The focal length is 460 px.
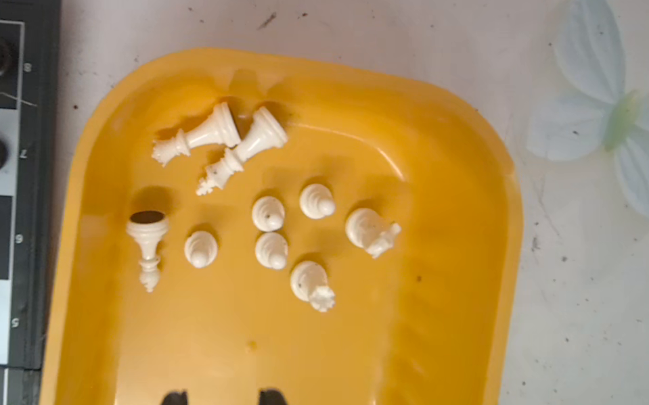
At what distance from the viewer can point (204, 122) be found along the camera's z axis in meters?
0.198

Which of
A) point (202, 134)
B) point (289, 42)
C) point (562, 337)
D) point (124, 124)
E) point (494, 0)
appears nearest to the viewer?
point (124, 124)

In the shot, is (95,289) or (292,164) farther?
(292,164)

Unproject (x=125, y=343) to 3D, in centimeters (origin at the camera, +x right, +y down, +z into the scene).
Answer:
(-9.7, 6.4, 21.1)

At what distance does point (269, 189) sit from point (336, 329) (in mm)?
73

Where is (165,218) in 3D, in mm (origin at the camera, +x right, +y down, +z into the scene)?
(-73, 7, 199)

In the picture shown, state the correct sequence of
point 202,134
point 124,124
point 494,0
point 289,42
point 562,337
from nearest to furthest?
point 124,124
point 202,134
point 289,42
point 494,0
point 562,337

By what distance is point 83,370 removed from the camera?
0.177 m

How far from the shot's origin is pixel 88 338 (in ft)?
0.584

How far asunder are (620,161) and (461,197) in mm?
118

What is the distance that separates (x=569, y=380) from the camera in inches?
11.07

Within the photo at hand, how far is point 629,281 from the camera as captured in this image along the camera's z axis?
28.3 centimetres

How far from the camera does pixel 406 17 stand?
0.767ft

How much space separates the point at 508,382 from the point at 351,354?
8.7 cm

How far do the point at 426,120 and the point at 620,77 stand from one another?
0.139 metres

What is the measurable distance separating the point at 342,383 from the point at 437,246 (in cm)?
8.0

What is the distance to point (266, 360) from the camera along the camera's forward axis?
23.1 cm

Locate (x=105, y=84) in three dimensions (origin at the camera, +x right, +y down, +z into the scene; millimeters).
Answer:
(-105, -52, 196)

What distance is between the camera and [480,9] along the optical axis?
24.4cm

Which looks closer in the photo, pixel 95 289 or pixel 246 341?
pixel 95 289

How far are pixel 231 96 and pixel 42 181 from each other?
0.298 feet

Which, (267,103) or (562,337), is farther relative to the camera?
(562,337)

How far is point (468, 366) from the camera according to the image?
19.5 cm
